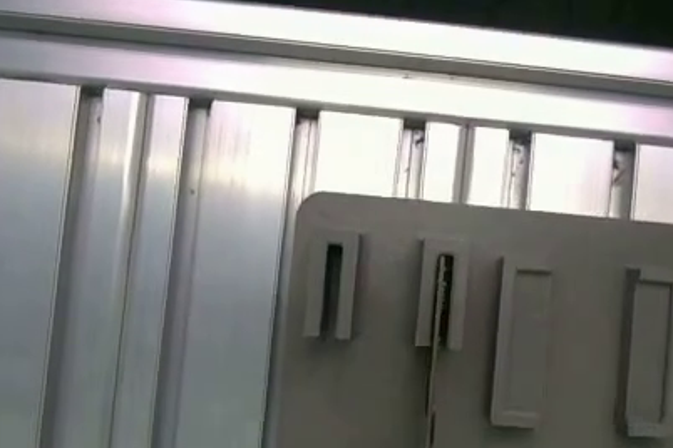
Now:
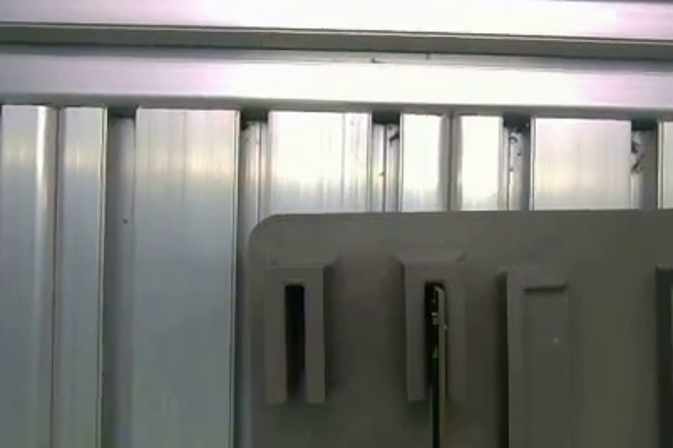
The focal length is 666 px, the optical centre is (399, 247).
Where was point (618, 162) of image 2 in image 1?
[601, 175]
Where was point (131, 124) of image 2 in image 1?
[204, 113]
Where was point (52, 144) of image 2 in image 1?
[141, 124]
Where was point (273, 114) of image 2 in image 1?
[323, 114]
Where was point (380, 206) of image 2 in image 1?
[404, 195]
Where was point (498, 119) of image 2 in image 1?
[505, 132]
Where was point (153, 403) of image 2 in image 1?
[204, 343]
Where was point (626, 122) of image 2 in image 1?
[610, 143]
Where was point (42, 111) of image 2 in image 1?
[136, 96]
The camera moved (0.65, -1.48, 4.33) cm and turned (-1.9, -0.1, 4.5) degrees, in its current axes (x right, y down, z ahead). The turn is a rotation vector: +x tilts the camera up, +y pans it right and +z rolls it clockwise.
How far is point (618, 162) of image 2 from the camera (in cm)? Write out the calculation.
Match in image 1: (601, 175)
Lens distortion: small
Without the rotation = (601, 175) rotated by (1.9, 0.1, -4.5) degrees = (596, 137)
Parallax in y = 137 - 162 = -25 px
Pixels from centre = 137 - 247 = -110 px
Depth = (focal length * move down - pixels from centre * move ahead) / parallax = (666 * (-1.48) - (-110) * 4.33) / (-25) = (-985.68 - (-476.3)) / (-25) = -509.38 / (-25) = 20.4 cm
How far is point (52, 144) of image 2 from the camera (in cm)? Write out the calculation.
Match in image 1: (141, 124)
Lens distortion: small
Without the rotation = (141, 124) rotated by (1.9, 0.1, -4.5) degrees = (131, 122)
Parallax in x = 131 - 52 = 79 px
Pixels from centre = 131 - 399 = -268 px
Depth = (focal length * move right - pixels from centre * move ahead) / parallax = (666 * 0.65 - (-268) * 4.33) / 79 = (432.9 - (-1160.44)) / 79 = 1593.34 / 79 = 20.2 cm
